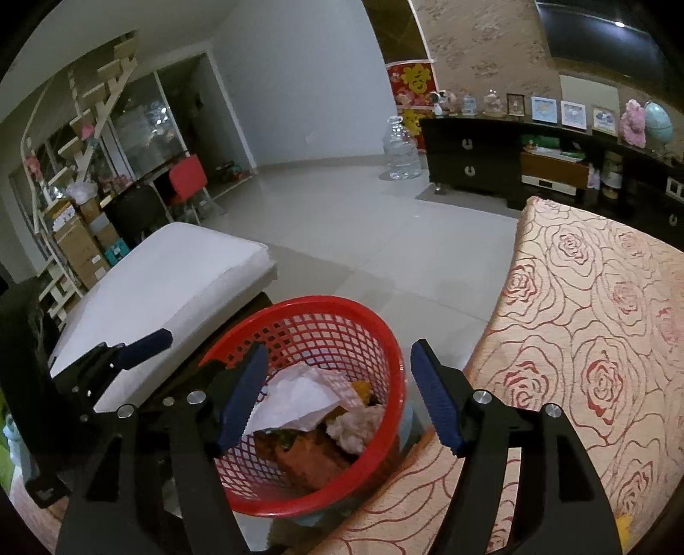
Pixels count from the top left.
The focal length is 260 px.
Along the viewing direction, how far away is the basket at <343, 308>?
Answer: 24.0 cm
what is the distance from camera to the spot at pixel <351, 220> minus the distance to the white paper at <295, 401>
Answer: 115.4 cm
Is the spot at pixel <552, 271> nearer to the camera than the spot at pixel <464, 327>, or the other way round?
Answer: the spot at pixel <552, 271>
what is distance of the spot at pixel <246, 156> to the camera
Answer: 323.1 cm
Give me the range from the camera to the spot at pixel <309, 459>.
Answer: 20.1 cm
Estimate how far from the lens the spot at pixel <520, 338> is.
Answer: 21.8 cm
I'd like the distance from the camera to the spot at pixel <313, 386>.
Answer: 25.4 cm
